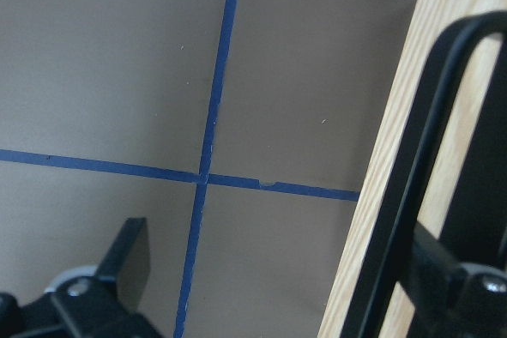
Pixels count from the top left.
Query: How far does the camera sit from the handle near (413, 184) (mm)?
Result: 123 millimetres.
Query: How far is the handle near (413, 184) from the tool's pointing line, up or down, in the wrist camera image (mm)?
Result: Up by 29 millimetres.
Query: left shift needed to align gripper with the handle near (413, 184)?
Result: No.
